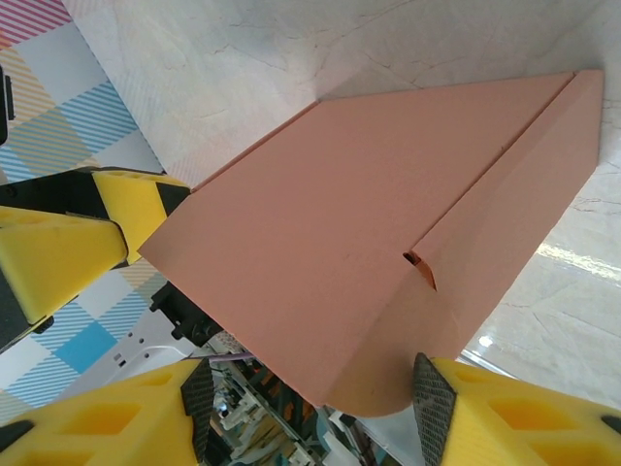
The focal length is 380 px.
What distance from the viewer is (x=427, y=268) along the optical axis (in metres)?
0.10

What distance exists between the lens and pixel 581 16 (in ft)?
0.40

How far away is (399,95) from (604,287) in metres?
0.13

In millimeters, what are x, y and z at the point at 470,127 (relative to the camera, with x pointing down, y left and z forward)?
(-38, -59, 135)

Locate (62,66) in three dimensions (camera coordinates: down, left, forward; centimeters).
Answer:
(-24.5, 35.6, 55.2)

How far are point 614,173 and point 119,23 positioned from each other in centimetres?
44.6

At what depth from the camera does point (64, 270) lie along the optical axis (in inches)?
5.33

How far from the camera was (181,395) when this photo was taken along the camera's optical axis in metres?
0.07

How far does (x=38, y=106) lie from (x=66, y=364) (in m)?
0.46

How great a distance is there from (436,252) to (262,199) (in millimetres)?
78

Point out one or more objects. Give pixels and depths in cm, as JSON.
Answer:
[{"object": "box", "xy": [341, 252], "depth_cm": 11.4}]

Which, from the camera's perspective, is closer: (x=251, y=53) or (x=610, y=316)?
(x=610, y=316)

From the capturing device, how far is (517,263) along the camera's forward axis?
0.435 ft

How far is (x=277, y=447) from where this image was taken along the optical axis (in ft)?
9.75

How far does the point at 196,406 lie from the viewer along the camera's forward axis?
0.266 ft

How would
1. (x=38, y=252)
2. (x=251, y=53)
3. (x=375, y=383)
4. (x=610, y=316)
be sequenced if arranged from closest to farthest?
(x=375, y=383), (x=38, y=252), (x=610, y=316), (x=251, y=53)

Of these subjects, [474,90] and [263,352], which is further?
[474,90]

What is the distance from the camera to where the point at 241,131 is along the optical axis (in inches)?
13.82
